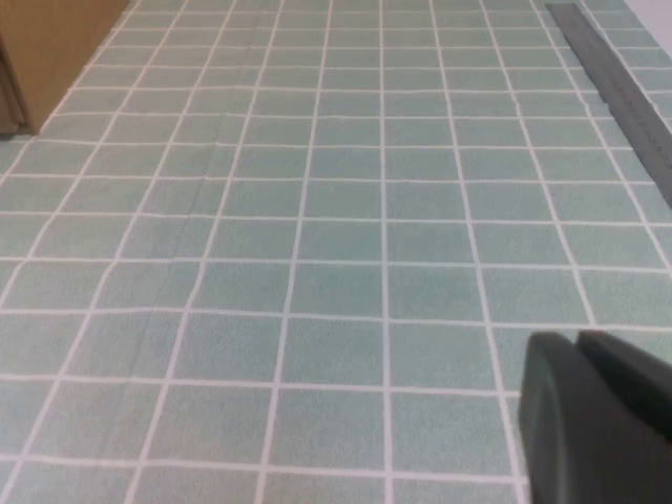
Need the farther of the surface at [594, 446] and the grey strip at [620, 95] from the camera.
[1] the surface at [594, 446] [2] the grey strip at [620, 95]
2

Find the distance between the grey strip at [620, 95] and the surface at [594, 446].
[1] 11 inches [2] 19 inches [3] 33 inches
2

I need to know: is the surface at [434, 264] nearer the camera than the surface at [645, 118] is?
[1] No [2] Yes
2

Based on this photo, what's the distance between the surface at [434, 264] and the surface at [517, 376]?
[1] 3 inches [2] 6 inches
1

